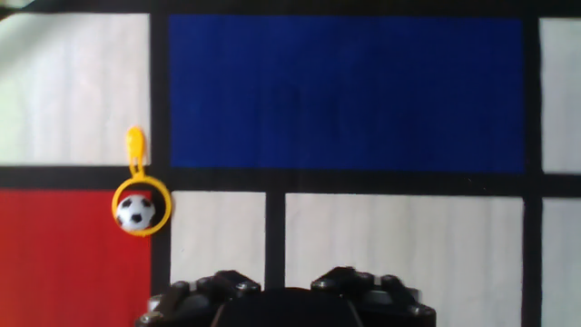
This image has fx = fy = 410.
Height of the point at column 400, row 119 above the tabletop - 0.0 cm
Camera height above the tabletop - 42.7 cm
